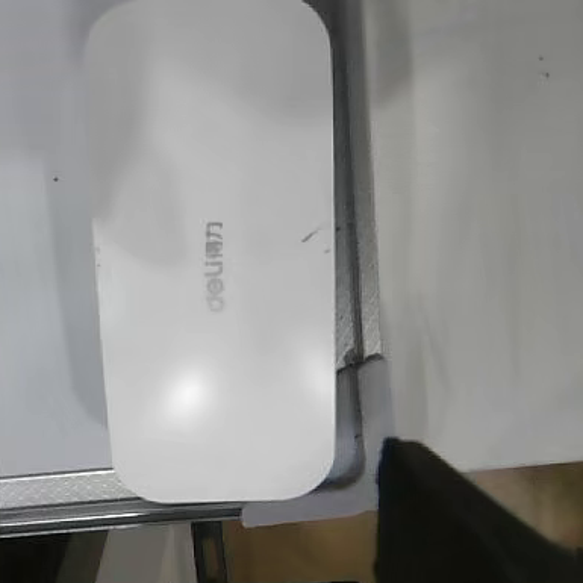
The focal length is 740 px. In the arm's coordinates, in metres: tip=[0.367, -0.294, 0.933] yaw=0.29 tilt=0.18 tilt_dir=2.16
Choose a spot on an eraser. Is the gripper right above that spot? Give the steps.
Eraser: at (211, 250)
Where the gripper would land: (192, 352)
Gap right in the image ≈ 0.005 m
Gap up in the image ≈ 0.027 m
Image right, in the arm's axes = (cos(yaw), sin(yaw)) = (cos(0.29), sin(0.29)) = (0.958, 0.286)
Image up, in the arm's axes = (-sin(yaw), cos(yaw)) = (-0.286, 0.958)
Move = gap right * image right + gap up * image up = 0.005 * (0.958, 0.286) + 0.027 * (-0.286, 0.958) = (-0.003, 0.027) m
Goal = tip + move = (0.367, -0.294) + (-0.003, 0.027) = (0.364, -0.267) m
Distance to move = sqrt((-0.003)^2 + 0.027^2) = 0.027 m
Lined up (within 0.02 m)? 0.027 >= 0.02, so no
